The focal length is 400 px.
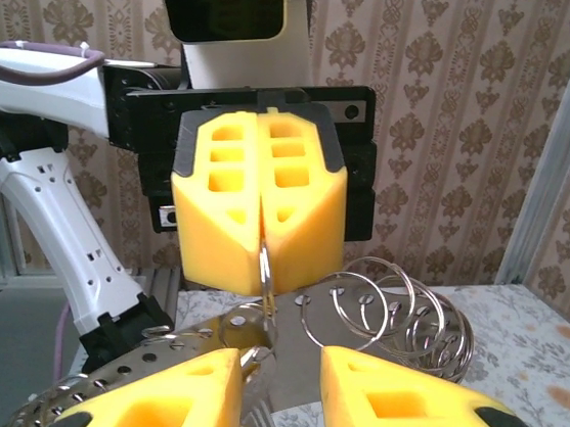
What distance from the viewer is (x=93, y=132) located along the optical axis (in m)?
0.304

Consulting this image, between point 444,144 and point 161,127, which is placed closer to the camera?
point 161,127

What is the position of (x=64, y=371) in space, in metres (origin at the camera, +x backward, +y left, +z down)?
(-0.520, 0.292, 0.210)

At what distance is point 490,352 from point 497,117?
0.426 m

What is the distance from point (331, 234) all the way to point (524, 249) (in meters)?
0.918

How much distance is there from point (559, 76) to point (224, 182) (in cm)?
85.3

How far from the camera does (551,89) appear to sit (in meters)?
0.749

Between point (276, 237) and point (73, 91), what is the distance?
28.2 cm

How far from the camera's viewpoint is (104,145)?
65.2cm

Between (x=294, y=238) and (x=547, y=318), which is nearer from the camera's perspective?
(x=294, y=238)

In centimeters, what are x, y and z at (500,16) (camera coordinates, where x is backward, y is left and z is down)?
(-67.9, -36.7, -33.5)

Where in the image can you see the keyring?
[264,264]

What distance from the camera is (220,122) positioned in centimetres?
13.3

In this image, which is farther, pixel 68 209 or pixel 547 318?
pixel 547 318

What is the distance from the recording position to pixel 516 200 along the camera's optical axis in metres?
0.842

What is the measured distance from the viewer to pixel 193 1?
0.140 metres

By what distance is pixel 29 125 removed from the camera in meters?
0.386

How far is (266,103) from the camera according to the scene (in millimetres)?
147

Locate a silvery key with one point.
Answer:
[259, 414]
